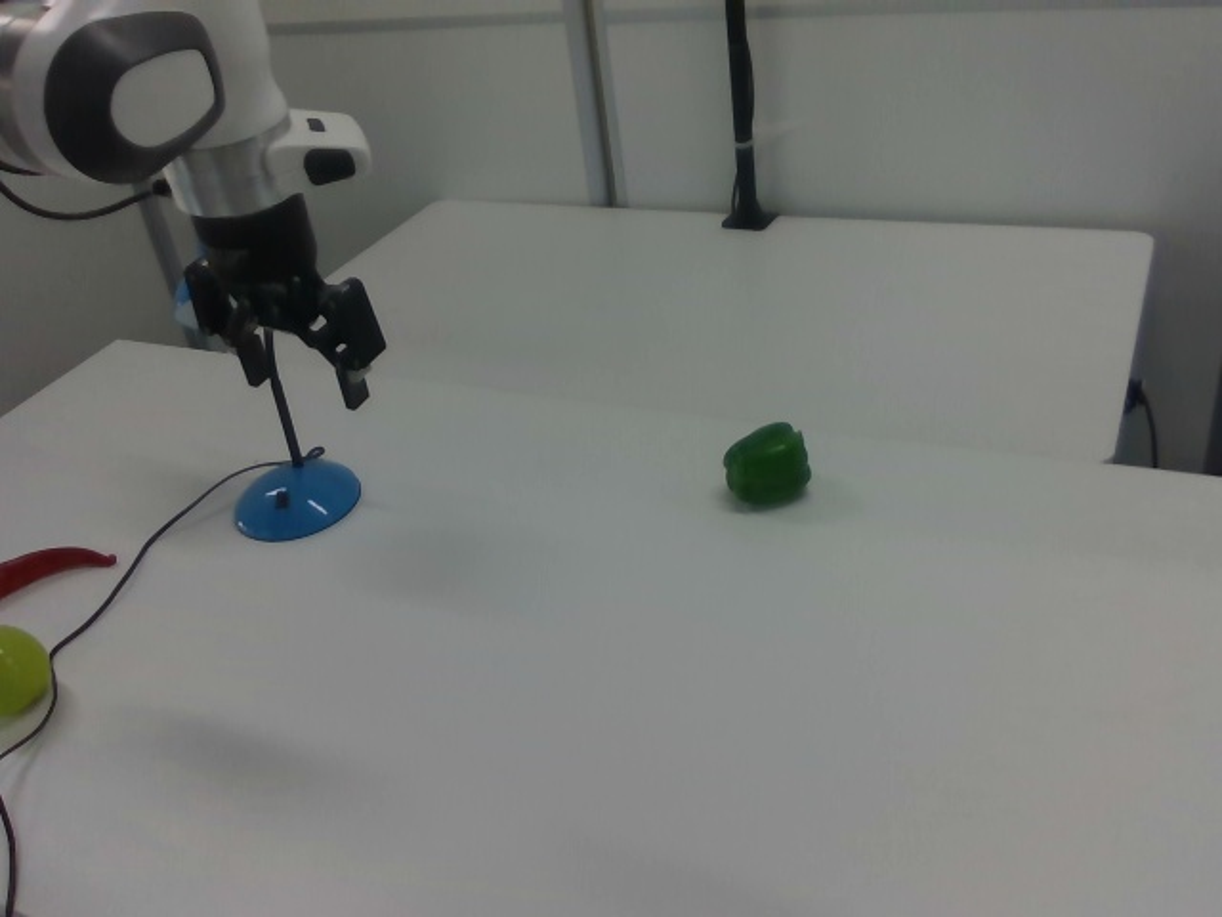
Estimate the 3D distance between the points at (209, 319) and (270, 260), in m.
0.118
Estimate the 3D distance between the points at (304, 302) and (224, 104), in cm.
15.1
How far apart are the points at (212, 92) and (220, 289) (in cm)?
20.6
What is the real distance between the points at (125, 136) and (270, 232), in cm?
14.3
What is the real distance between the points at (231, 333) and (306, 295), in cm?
9.5
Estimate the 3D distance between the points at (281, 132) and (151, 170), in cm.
10.2
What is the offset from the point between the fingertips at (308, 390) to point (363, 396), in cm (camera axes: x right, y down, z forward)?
4.9, 0.6, -3.0
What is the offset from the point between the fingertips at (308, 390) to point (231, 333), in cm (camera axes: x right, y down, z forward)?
-5.1, -4.1, -2.4
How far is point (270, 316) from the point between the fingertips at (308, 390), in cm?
7.5
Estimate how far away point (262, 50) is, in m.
0.715
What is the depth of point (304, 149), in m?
0.745
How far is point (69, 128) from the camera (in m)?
0.616
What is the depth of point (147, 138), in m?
0.642
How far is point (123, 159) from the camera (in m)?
0.638
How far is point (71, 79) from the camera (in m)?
0.607
